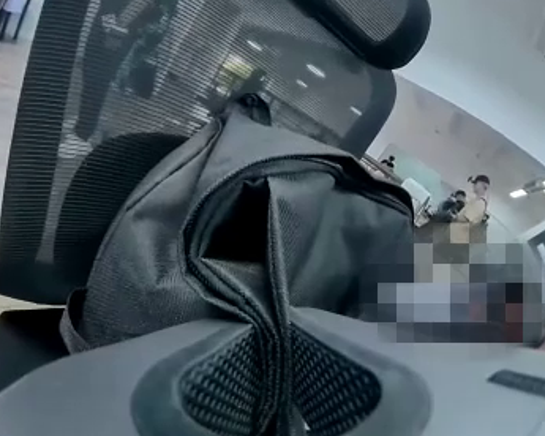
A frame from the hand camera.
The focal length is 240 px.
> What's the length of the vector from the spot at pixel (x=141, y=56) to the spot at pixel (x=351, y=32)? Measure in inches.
~11.4 in.
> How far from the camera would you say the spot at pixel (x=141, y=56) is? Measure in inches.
~7.0 in.
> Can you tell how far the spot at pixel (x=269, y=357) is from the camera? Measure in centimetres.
~9.3 cm.
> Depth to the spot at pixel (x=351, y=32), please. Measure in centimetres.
~28.0 cm.
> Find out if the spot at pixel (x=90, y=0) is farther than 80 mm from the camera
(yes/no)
Yes.
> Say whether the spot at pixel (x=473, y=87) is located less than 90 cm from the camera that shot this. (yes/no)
No.
